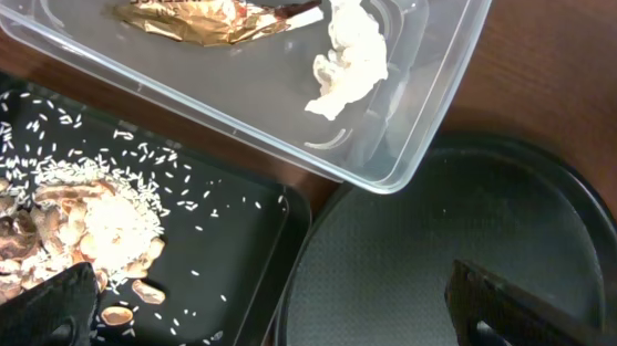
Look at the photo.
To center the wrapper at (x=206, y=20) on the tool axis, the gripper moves 5.3 centimeters left and 4.3 centimeters up.
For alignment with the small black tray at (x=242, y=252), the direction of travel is left.
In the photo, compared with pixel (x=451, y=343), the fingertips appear higher.
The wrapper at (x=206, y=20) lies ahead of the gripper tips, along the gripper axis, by 22.5 centimeters.
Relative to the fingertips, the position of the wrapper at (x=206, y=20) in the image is higher.
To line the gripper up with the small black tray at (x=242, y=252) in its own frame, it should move 2.9 centimeters left and 14.2 centimeters down.
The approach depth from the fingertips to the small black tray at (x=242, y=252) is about 17.1 centimeters.
